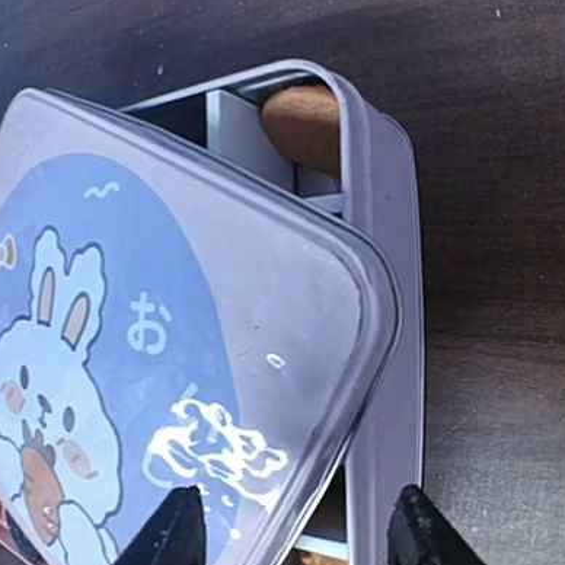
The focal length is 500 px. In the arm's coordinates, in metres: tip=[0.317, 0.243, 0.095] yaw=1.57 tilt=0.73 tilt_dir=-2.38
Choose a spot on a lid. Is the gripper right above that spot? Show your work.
Lid: at (171, 328)
Going straight down, the gripper lands at: (352, 468)
Gap right in the picture ≈ -0.047 m
Gap up in the picture ≈ 0.036 m
Picture right, in the arm's axes = (cos(yaw), sin(yaw)) = (cos(1.57), sin(1.57)) = (0.001, 1.000)
Picture up, in the arm's axes = (-sin(yaw), cos(yaw)) = (-1.000, 0.001)
Move = gap right × picture right + gap up × picture up = -0.047 × (0.001, 1.000) + 0.036 × (-1.000, 0.001) = (-0.036, -0.047) m
New position = tip + move = (0.317, 0.243) + (-0.036, -0.047) = (0.281, 0.196) m
Length of the move = √((-0.036)² + (-0.047)²) = 0.059 m
Lined up (within 0.02 m)? 0.059 ≥ 0.02, so no
